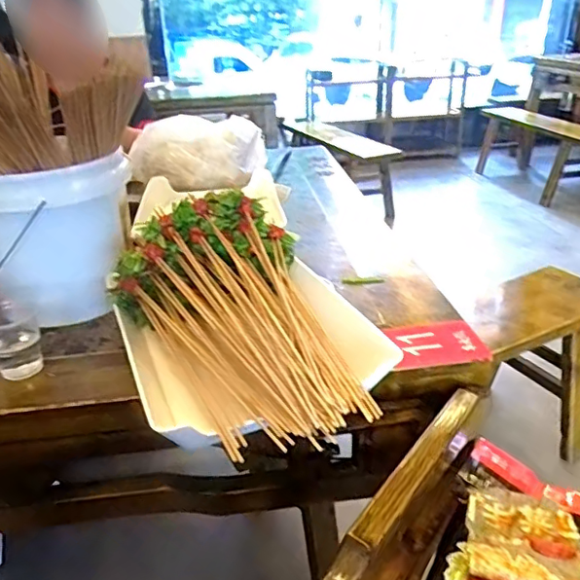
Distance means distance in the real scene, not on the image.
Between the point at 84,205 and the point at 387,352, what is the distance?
42.9 cm

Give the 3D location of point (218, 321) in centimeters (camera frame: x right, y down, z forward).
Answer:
(-7.4, 3.3, 56.7)

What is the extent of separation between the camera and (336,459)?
2.151 feet

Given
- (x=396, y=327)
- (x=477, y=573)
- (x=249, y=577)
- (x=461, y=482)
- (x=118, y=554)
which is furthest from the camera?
(x=118, y=554)

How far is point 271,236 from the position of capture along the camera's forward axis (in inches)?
27.15

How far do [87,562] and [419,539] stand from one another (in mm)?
1146

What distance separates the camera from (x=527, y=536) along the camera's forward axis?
1.623 ft

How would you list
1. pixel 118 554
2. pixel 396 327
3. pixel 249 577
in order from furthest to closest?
1. pixel 118 554
2. pixel 249 577
3. pixel 396 327

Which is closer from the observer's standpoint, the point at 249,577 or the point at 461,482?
the point at 461,482

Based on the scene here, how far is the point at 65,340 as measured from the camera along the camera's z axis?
0.706 meters

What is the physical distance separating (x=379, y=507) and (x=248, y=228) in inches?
13.77

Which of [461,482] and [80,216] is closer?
[461,482]

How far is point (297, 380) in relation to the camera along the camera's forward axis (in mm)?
488

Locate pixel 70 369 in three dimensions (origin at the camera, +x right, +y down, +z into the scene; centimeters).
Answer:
(-25.9, 9.4, 64.3)

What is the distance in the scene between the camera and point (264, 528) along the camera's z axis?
117.8 cm

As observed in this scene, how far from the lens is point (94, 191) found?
0.685 metres

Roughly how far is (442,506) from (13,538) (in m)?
1.237

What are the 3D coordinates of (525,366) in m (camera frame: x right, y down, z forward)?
(0.612, 0.199, 1.419)

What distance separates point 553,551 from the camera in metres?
0.480

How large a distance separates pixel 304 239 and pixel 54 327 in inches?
15.26

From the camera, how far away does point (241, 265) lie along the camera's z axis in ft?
2.031

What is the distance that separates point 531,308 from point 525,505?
0.834 metres

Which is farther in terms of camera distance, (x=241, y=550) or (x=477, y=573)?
(x=241, y=550)
